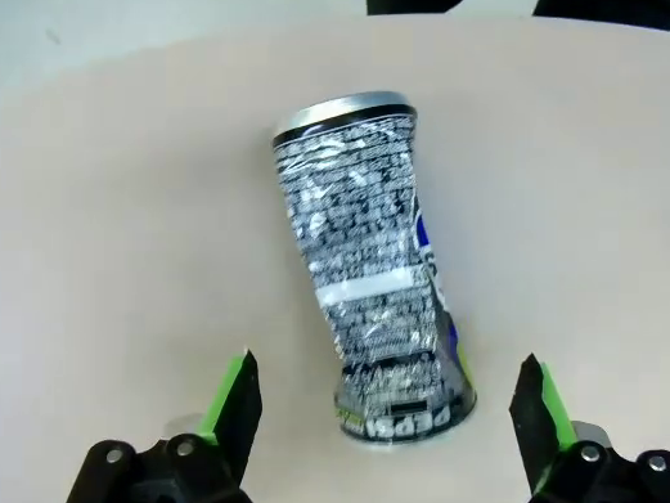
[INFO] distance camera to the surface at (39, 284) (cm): 19
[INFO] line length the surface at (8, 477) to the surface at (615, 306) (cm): 33
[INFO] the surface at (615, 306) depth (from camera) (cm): 19
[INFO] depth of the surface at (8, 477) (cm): 19
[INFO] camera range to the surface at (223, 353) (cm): 19
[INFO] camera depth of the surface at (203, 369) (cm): 19
